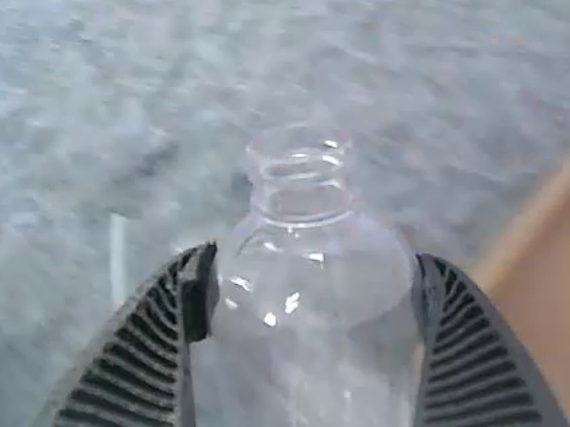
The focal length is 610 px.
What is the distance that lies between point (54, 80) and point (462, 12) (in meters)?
0.22

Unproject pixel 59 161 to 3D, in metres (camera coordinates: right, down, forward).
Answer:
(-0.105, -0.025, 0.290)

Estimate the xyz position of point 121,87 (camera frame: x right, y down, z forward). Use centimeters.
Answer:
(-8.2, -6.3, 30.8)

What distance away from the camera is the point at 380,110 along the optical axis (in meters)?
0.31

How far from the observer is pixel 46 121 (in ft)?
0.98

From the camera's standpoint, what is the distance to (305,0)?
32.7 cm

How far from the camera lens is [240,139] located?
30.0cm

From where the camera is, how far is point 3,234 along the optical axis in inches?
10.92

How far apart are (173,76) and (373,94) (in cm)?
10.3

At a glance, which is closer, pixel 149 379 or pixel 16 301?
pixel 149 379

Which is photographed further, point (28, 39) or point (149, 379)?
point (28, 39)

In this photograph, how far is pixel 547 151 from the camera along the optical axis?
30.6 cm

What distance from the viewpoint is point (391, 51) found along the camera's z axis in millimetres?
319

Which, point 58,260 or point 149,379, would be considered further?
point 58,260

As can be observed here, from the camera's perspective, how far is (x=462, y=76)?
1.039ft

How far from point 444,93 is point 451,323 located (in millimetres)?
231

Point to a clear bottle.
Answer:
(308, 305)

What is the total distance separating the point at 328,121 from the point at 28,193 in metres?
0.14
